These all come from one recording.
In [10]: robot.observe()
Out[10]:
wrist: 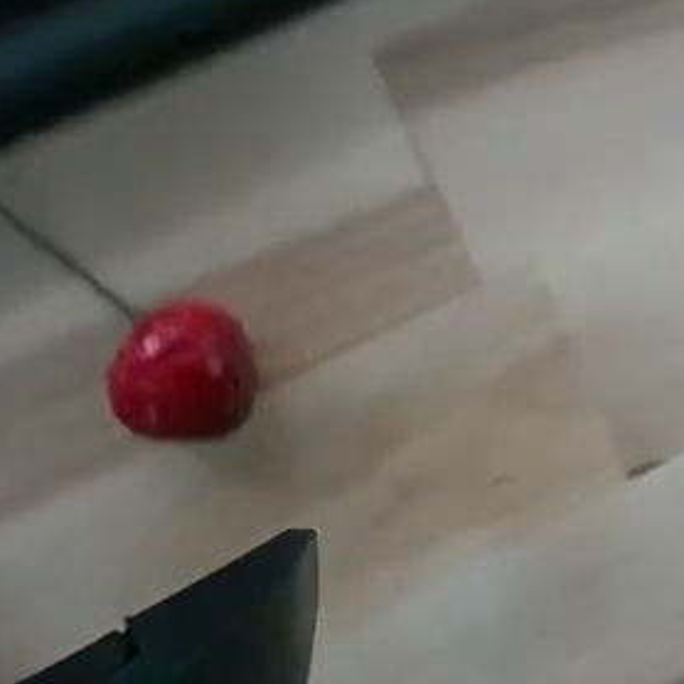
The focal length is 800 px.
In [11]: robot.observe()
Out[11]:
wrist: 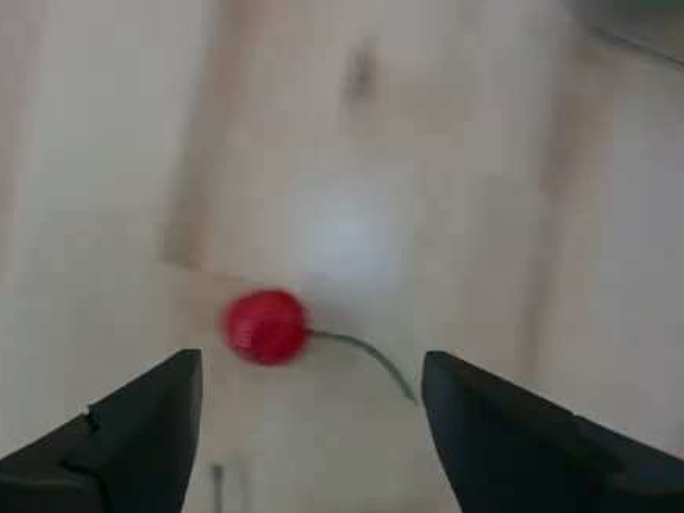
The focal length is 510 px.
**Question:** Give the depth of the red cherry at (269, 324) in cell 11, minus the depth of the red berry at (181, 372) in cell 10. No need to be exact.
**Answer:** 2 cm

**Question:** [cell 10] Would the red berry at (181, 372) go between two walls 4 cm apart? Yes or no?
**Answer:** Yes

